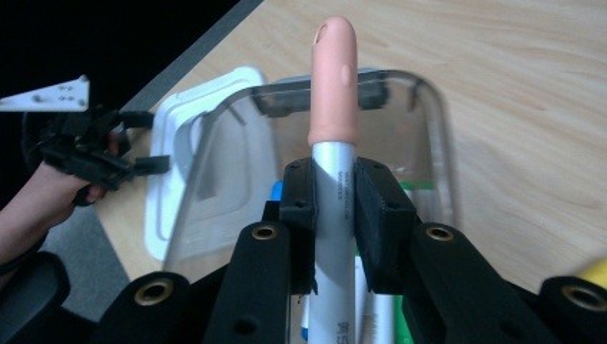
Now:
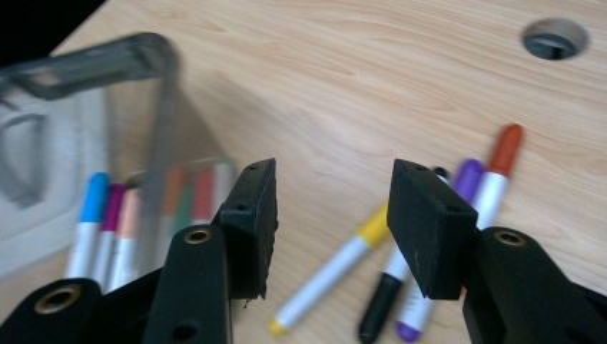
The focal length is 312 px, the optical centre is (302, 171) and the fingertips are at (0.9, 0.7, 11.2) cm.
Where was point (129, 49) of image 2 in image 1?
[378, 83]
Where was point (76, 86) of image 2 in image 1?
[300, 108]
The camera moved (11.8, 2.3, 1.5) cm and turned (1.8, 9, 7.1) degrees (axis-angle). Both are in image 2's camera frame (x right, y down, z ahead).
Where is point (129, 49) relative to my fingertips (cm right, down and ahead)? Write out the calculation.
Same point in image 1: (378, 83)
Lens distortion: small
Without the rotation = (378, 83) rotated by (-1.8, -9, -7.1) degrees = (317, 90)
Disparity in x = 317 - 129 = 188 px
Pixels from centre = 317 - 302 = 15 px
Depth = (focal length · move right - pixels from centre · move ahead) / disparity = (312 · 11.8 - 15 · 1.5) / 188 = (3681.6 - 22.5) / 188 = 3659.1 / 188 = 19.5 cm
Right of the camera = (x - centre x) · depth / focal length = (129 - 302) · 19.5 / 312 = -10.8 cm
Down from the camera = (y - centre y) · depth / focal length = (49 - 171) · 19.5 / 312 = -7.6 cm
Offset = (right, down, depth) - fingertips = (-10.8, -7.6, 19.5) - (0.9, 0.7, 11.2) = (-11.7, -8.3, 8.3) cm
Is that point where the fingertips would close? no
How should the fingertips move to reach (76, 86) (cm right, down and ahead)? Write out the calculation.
Same point in image 1: (300, 108)
Lens distortion: small
Without the rotation = (300, 108) rotated by (-1.8, -9, -7.1) degrees = (244, 121)
Disparity in x = 244 - 76 = 168 px
Pixels from centre = 244 - 302 = -58 px
Depth = (focal length · move right - pixels from centre · move ahead) / disparity = (312 · 11.8 - (-58) · 1.5) / 168 = (3681.6 - (-87)) / 168 = 3768.6 / 168 = 22.4 cm
Right of the camera ≈ -16.4 cm
Down from the camera ≈ -6.1 cm
Offset = (right, down, depth) - fingertips = (-16.4, -6.1, 22.4) - (0.9, 0.7, 11.2) = (-17.3, -6.8, 11.2) cm
Is that point where the fingertips would close? no
